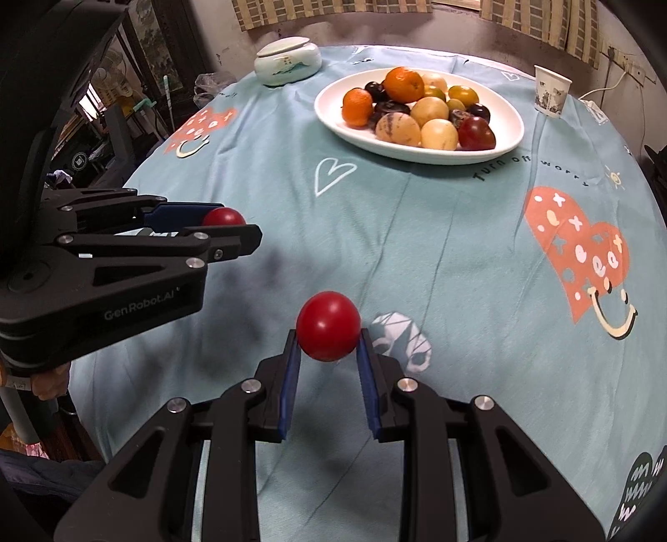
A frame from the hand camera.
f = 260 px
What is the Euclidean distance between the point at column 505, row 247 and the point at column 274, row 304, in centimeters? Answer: 18.3 centimeters
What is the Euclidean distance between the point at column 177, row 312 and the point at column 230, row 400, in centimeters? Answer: 3.5 centimeters
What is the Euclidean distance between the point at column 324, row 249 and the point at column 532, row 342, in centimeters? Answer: 17.1 centimeters
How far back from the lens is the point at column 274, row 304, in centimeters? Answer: 18.1 centimeters
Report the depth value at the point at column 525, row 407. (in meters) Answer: 0.114 meters
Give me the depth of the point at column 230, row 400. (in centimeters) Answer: 6.6 centimeters
